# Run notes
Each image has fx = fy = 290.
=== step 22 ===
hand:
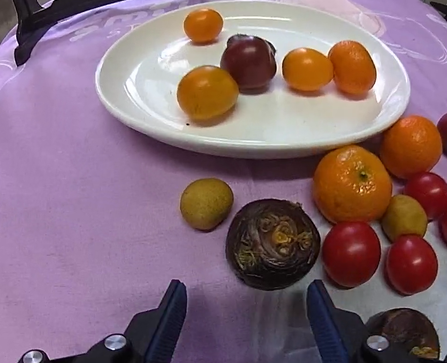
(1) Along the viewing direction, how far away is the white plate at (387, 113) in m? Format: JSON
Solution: {"result_m": 0.164}
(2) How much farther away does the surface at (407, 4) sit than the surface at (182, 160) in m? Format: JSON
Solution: {"result_m": 0.226}
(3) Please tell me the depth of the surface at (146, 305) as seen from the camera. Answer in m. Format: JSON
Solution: {"result_m": 0.129}
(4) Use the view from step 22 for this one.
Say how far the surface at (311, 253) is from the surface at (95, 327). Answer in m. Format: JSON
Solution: {"result_m": 0.112}
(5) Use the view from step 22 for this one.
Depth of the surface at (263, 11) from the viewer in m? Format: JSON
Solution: {"result_m": 0.292}
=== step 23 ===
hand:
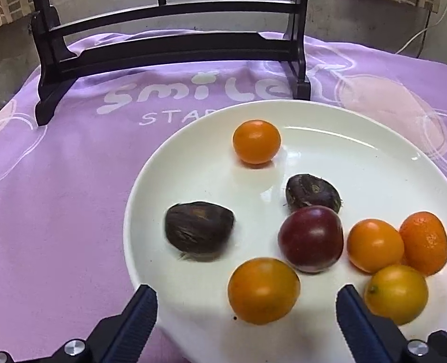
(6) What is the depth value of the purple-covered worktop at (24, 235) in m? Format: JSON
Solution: {"result_m": 0.203}
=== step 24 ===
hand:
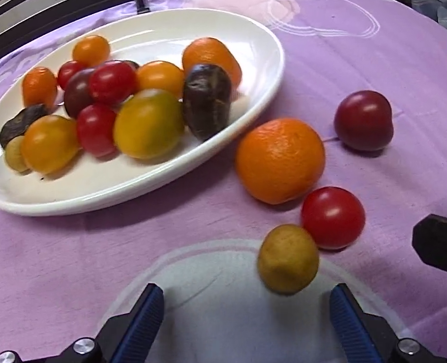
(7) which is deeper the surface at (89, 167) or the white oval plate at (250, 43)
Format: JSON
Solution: {"result": "white oval plate at (250, 43)"}
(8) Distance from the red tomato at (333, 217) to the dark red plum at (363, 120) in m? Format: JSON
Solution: {"result_m": 0.071}
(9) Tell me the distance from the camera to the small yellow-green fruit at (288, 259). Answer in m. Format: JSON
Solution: {"result_m": 0.109}
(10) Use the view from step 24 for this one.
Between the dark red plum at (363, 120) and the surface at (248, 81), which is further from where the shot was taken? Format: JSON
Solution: {"result": "surface at (248, 81)"}
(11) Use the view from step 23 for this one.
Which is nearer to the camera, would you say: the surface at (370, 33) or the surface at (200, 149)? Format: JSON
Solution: {"result": "surface at (200, 149)"}
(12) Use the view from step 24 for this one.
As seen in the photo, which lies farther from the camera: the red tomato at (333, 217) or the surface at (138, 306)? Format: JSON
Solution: {"result": "red tomato at (333, 217)"}
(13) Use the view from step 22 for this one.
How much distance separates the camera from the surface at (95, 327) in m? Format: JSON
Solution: {"result_m": 0.122}
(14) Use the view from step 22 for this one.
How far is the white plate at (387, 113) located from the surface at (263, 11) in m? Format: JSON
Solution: {"result_m": 0.207}
